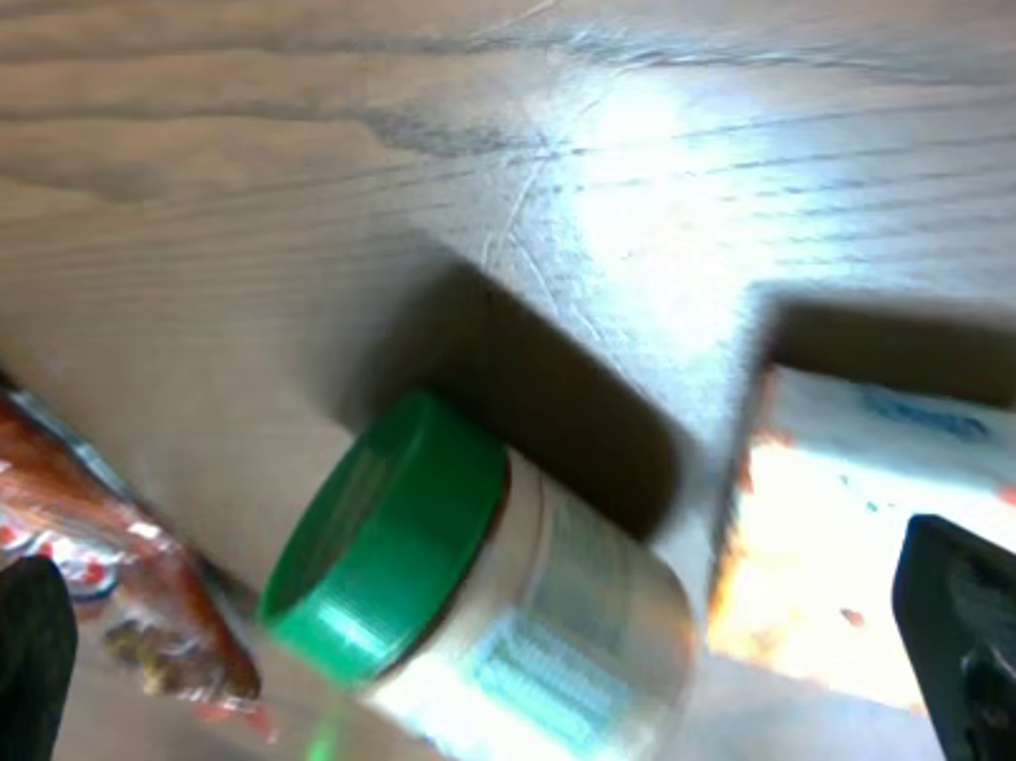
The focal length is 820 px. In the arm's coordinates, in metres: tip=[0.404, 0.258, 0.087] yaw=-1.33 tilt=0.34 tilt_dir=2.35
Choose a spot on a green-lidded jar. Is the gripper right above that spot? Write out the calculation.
Green-lidded jar: pixel (462, 595)
Where the gripper would land: (595, 224)
Error right in the image ≈ -0.012 m
Error up in the image ≈ -0.058 m
Image right, in the arm's axes = (cos(yaw), sin(yaw)) = (cos(-1.33), sin(-1.33)) = (0.238, -0.971)
Image up, in the arm's axes = (-sin(yaw), cos(yaw)) = (0.971, 0.238)
Move = error right · image right + error up · image up = -0.012 · (0.238, -0.971) + (-0.058) · (0.971, 0.238) = (-0.059, -0.002) m
New position = tip + move = (0.404, 0.258) + (-0.059, -0.002) = (0.345, 0.256) m
Distance to move = √((-0.059)² + (-0.002)²) = 0.059 m
Lined up (within 0.02 m)? 0.059 ≥ 0.02, so no
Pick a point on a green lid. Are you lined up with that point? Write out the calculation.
Green lid: pixel (374, 563)
Where the gripper would land: (595, 224)
Error right in the image ≈ -0.030 m
Error up in the image ≈ -0.051 m
Image right, in the arm's axes = (cos(yaw), sin(yaw)) = (cos(-1.33), sin(-1.33)) = (0.238, -0.971)
Image up, in the arm's axes = (-sin(yaw), cos(yaw)) = (0.971, 0.238)
Move = error right · image right + error up · image up = -0.030 · (0.238, -0.971) + (-0.051) · (0.971, 0.238) = (-0.057, 0.017) m
New position = tip + move = (0.404, 0.258) + (-0.057, 0.017) = (0.347, 0.275) m
Distance to move = √((-0.057)² + 0.017²) = 0.059 m
Lined up (within 0.02 m)? 0.059 ≥ 0.02, so no
